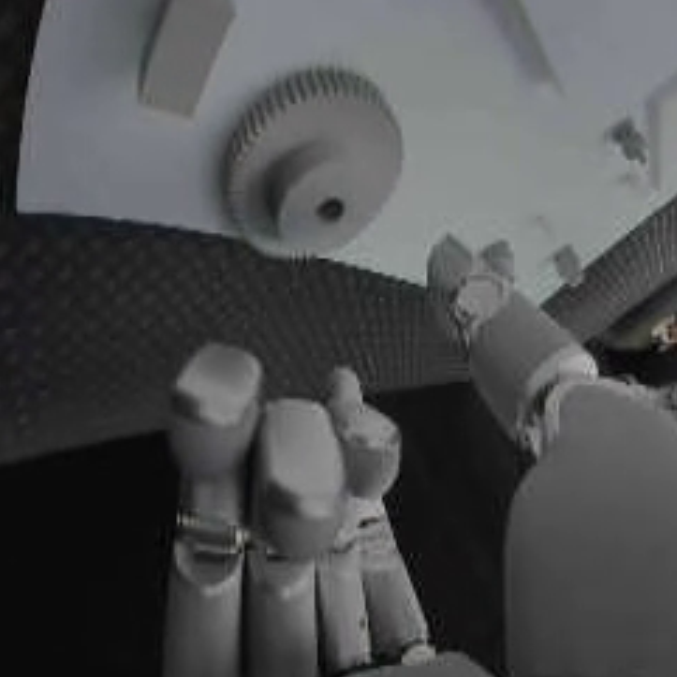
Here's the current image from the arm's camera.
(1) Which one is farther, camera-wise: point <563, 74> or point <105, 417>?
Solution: point <105, 417>
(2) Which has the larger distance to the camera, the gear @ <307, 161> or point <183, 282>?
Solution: point <183, 282>
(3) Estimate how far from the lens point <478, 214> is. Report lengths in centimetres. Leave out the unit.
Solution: 19.7
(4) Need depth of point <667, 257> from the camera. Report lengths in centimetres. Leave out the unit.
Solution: 40.8
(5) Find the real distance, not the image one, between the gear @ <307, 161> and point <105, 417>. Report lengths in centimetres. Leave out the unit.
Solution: 16.5
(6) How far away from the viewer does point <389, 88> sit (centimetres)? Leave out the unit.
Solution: 11.9
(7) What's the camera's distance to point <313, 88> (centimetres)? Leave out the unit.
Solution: 10.2
